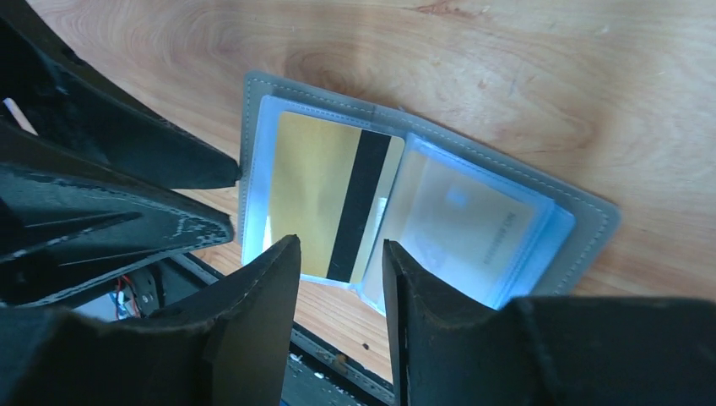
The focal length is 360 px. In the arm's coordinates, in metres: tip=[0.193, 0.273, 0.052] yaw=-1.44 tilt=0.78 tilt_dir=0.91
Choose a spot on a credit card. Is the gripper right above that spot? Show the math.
Credit card: at (325, 194)
Spot straight below the gripper: (378, 220)
Offset right in the picture ≈ -0.020 m
Offset up in the picture ≈ 0.013 m
Picture right, in the arm's axes = (cos(yaw), sin(yaw)) = (cos(-1.44), sin(-1.44)) = (0.130, -0.991)
Picture up, in the arm's axes = (-sin(yaw), cos(yaw)) = (0.991, 0.130)
Move = offset right × picture right + offset up × picture up = -0.020 × (0.130, -0.991) + 0.013 × (0.991, 0.130) = (0.010, 0.022) m
Target = tip + move = (0.193, 0.273) + (0.010, 0.022) = (0.203, 0.295) m
Length of the move = √(0.010² + 0.022²) = 0.024 m
Lined up (within 0.02 m)? 0.024 ≥ 0.02, so no
